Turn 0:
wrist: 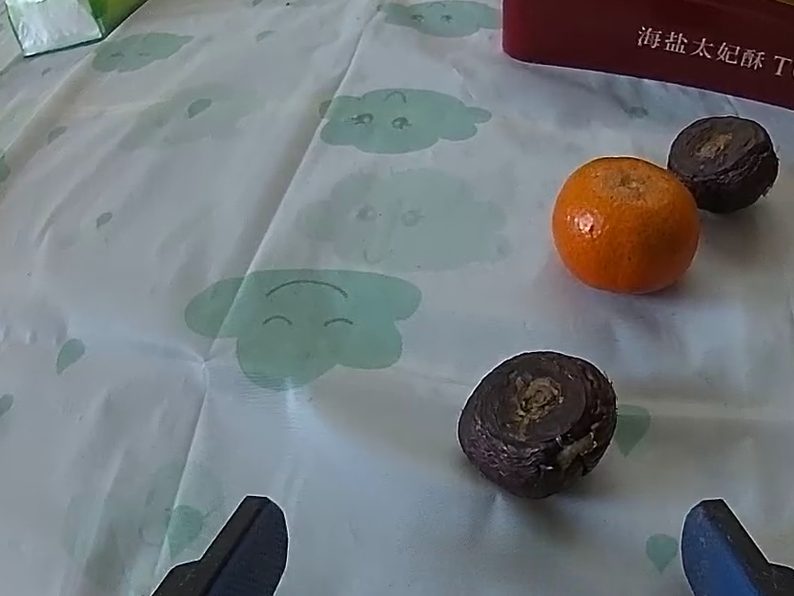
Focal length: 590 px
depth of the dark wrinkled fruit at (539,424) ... 12.4 centimeters
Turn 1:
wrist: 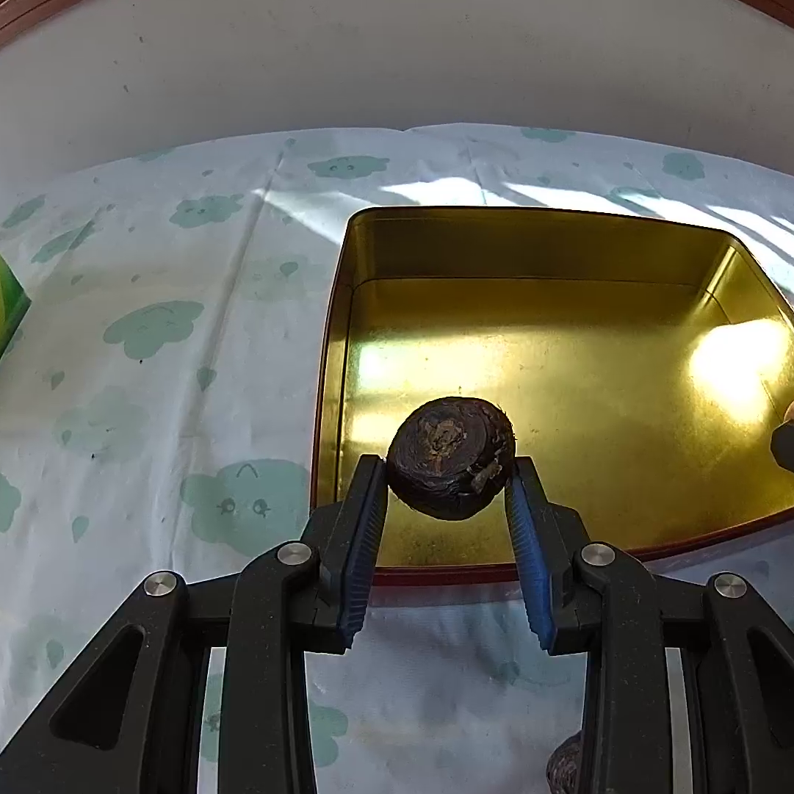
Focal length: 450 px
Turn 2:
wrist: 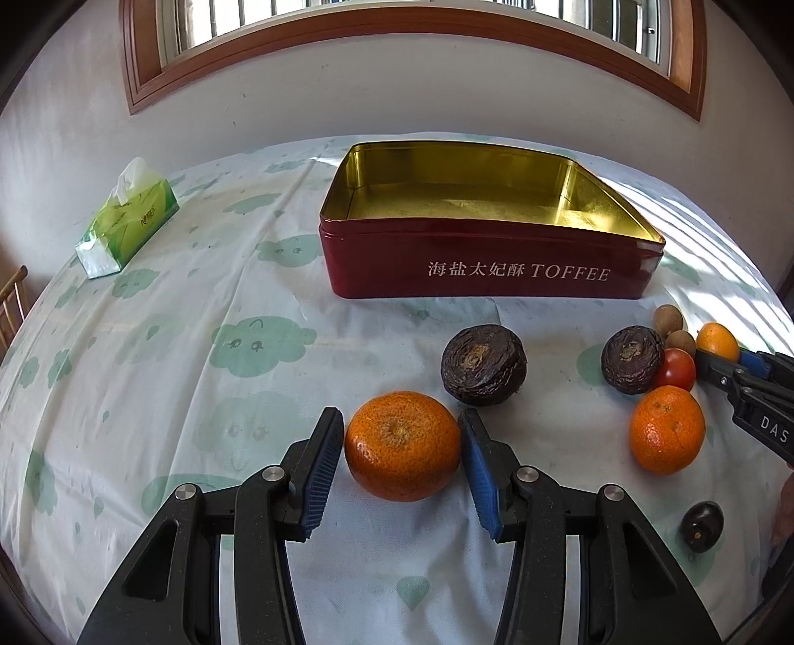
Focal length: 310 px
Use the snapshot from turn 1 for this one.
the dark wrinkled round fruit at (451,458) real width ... 3.2 centimeters
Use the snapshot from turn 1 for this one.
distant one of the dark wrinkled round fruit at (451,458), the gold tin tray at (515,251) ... the gold tin tray
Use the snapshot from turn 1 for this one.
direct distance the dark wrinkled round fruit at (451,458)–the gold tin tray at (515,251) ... 16.1 centimeters
